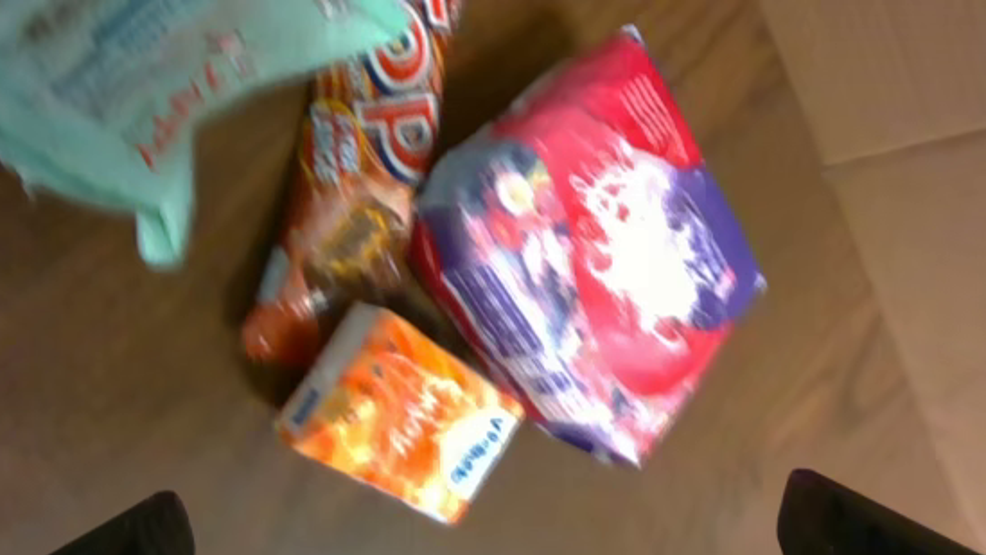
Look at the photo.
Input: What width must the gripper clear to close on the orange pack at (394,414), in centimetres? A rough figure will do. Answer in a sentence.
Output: I'd say 5 centimetres.
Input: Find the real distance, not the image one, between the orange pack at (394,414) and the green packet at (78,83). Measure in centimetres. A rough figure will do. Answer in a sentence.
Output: It's about 13 centimetres.
